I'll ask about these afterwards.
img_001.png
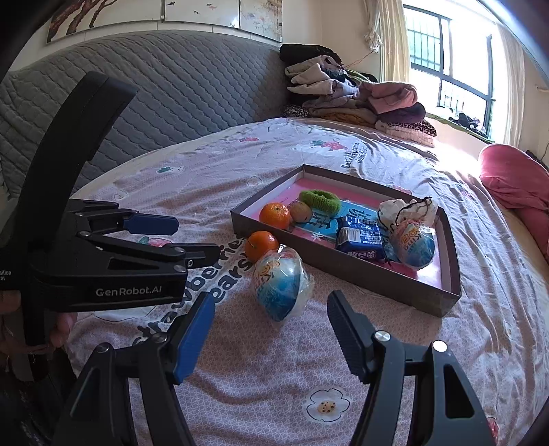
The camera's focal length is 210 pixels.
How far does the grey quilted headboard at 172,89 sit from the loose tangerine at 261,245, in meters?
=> 0.807 meters
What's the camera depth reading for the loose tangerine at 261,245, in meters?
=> 0.230 meters
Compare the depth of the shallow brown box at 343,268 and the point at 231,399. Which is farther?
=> the shallow brown box at 343,268
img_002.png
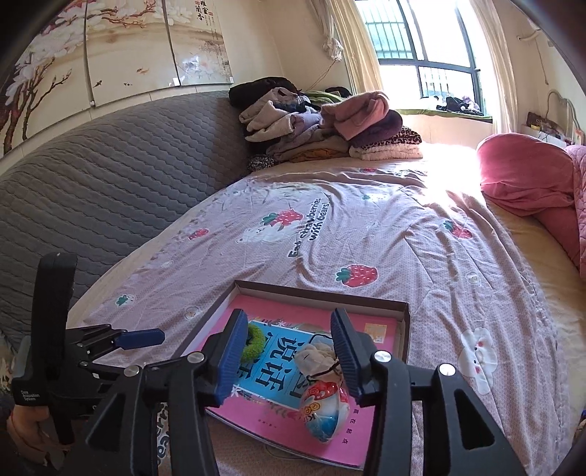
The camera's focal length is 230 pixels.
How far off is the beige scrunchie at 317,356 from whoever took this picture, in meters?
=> 0.220 meters
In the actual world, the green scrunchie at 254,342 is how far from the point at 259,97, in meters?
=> 1.378 meters
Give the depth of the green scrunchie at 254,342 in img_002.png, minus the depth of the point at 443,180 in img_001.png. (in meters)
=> -0.159 meters
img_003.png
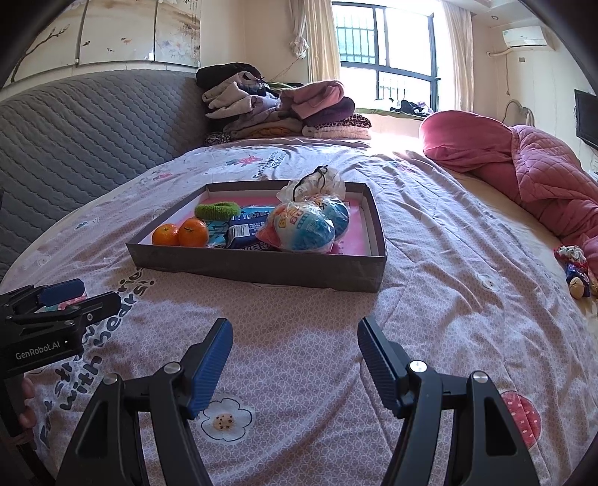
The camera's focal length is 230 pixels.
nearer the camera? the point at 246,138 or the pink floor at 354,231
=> the pink floor at 354,231
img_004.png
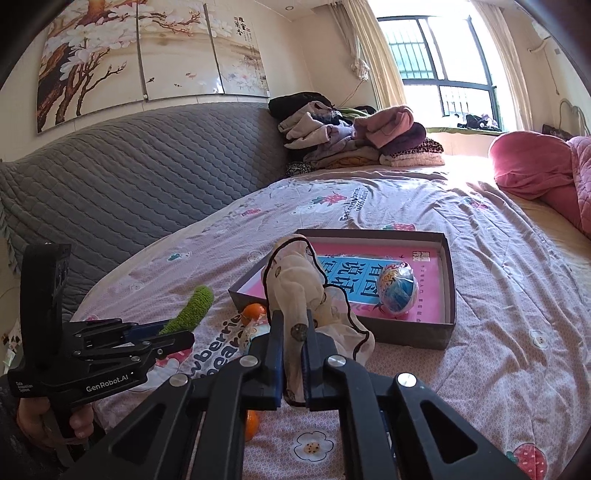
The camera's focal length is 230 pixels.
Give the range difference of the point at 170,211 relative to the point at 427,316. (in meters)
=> 0.571 meters
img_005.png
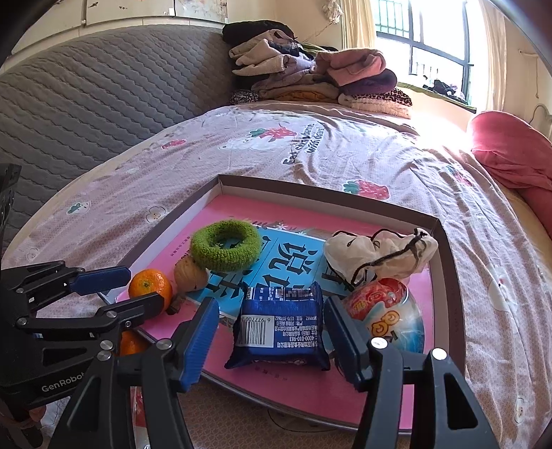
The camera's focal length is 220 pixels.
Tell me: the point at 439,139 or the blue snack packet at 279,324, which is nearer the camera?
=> the blue snack packet at 279,324
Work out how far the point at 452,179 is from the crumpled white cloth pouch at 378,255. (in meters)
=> 0.375 meters
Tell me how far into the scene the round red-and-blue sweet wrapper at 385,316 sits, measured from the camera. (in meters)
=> 0.103 meters
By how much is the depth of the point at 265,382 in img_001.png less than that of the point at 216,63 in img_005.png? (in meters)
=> 0.813 meters
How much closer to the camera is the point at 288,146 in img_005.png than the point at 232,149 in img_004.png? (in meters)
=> 0.640 meters
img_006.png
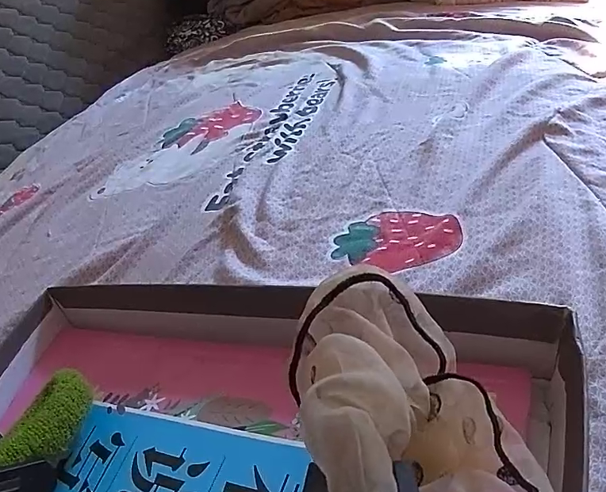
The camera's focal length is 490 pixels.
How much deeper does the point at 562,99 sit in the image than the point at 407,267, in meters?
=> 0.109 meters
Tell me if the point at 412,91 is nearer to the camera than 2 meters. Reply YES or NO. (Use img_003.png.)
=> NO
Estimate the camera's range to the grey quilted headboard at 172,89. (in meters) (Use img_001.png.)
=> 0.605 meters
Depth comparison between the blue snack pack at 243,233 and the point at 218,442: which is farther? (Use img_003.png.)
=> the blue snack pack at 243,233
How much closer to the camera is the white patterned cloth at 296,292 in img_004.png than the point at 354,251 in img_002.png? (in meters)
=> 0.319 meters
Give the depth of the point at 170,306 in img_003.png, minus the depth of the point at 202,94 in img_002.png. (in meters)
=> -0.886 meters
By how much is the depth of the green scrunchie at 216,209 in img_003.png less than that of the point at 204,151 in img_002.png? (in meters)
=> 0.733 meters
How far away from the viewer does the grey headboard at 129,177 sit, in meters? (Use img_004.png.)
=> 0.647 meters
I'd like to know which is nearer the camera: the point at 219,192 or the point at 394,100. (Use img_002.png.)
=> the point at 219,192
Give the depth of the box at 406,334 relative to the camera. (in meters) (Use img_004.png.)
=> 0.206 meters
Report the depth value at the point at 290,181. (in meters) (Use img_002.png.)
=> 0.863 meters
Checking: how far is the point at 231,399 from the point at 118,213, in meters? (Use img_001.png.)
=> 0.178 meters
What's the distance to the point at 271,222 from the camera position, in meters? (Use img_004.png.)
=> 0.635 meters
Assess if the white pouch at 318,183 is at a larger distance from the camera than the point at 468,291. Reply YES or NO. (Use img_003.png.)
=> YES
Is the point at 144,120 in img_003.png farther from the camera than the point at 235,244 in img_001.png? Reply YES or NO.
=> YES
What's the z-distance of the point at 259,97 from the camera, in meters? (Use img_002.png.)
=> 1.122 meters
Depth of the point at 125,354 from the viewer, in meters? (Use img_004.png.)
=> 0.120 meters
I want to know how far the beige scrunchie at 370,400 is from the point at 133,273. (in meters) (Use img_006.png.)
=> 0.254 meters
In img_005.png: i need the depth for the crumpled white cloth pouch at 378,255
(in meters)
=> 0.125 meters
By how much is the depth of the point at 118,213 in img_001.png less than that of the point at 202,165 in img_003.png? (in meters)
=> 0.506 meters
